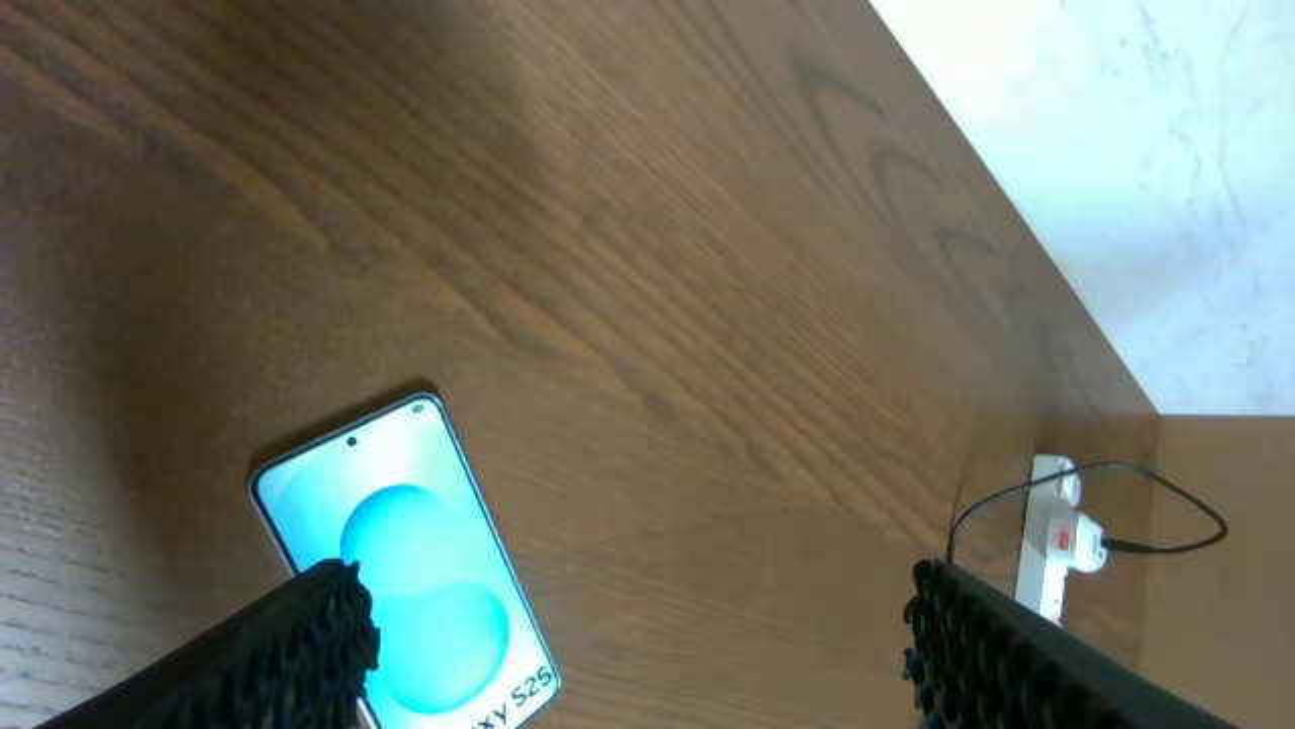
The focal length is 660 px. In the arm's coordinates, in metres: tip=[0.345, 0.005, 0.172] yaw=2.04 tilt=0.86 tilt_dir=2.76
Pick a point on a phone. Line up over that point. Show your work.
Phone: at (367, 497)
Where the gripper would land: (317, 487)
Gap right in the picture ≈ 0.017 m
Gap up in the picture ≈ -0.005 m
Picture right, in the arm's axes = (cos(yaw), sin(yaw)) = (cos(2.04), sin(2.04)) = (-0.452, 0.892)
Picture up, in the arm's axes = (-sin(yaw), cos(yaw)) = (-0.892, -0.452)
Move = gap right × picture right + gap up × picture up = 0.017 × (-0.452, 0.892) + (-0.005) × (-0.892, -0.452) = (-0.003, 0.017) m
New position = tip + move = (0.345, 0.005) + (-0.003, 0.017) = (0.342, 0.022) m
Length of the move = √((-0.003)² + 0.017²) = 0.017 m
Already lined up (within 0.02 m)? 0.017 < 0.02, so yes
